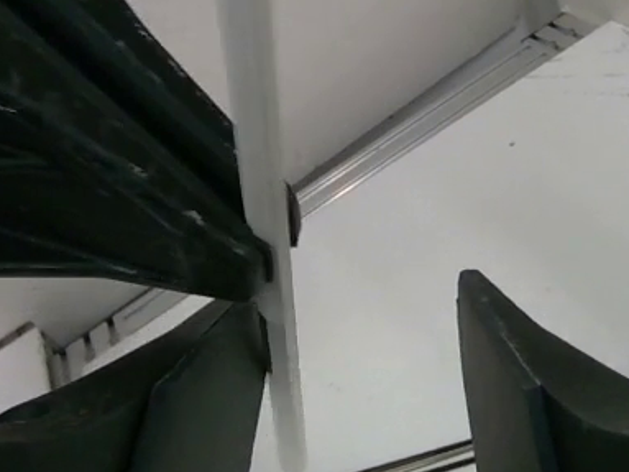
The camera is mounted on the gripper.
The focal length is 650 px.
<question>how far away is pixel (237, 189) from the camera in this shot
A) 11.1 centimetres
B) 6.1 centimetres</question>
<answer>A</answer>
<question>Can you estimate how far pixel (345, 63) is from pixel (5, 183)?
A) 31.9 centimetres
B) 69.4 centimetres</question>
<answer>B</answer>
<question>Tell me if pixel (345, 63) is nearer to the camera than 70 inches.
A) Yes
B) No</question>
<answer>A</answer>
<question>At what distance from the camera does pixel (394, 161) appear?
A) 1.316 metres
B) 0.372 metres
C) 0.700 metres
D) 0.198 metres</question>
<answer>C</answer>
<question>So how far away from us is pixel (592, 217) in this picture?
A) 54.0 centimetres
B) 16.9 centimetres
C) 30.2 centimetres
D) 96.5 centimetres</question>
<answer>A</answer>
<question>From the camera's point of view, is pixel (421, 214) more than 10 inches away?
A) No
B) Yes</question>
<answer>B</answer>
